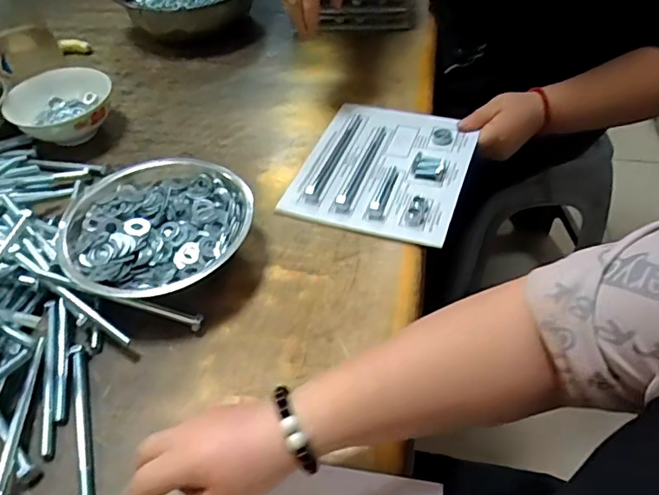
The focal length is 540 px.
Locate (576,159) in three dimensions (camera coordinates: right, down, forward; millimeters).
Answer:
(448, -160, 982)

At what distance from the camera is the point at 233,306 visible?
20.54 inches

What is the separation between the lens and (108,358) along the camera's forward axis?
19.30 inches

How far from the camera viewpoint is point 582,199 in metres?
1.067

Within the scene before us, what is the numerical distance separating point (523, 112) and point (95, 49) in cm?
67.9

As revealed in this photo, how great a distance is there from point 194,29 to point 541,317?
2.480 feet

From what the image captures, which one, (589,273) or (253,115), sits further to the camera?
(253,115)

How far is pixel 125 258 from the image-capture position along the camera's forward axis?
1.661ft

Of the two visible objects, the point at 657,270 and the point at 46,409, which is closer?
the point at 657,270

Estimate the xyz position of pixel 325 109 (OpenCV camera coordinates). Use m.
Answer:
(-0.006, -0.191, 0.752)

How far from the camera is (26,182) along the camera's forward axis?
63.8 cm

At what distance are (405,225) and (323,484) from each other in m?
0.281

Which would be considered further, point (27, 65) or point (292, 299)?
point (27, 65)

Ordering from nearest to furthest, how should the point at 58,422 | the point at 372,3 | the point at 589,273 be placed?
the point at 589,273
the point at 58,422
the point at 372,3

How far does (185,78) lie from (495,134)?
1.504ft

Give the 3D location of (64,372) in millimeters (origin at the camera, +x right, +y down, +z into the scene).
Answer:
(-231, 109, 469)

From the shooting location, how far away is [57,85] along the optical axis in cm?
74.5

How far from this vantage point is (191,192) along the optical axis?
580mm

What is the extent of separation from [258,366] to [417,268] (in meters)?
0.184

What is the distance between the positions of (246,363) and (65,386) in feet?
0.509

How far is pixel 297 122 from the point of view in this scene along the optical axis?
734 mm

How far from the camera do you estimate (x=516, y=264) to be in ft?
4.888

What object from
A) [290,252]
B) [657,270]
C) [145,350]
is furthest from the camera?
[290,252]
